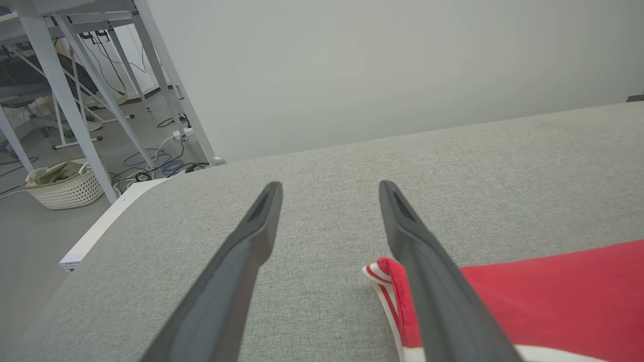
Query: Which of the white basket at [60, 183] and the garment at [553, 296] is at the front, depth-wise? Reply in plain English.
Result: Checking the white basket at [60, 183] against the garment at [553, 296], the one with less depth is the garment.
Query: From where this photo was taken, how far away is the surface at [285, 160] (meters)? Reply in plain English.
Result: The surface at [285, 160] has a depth from the camera of 0.423 m.
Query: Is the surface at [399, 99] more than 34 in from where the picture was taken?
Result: no
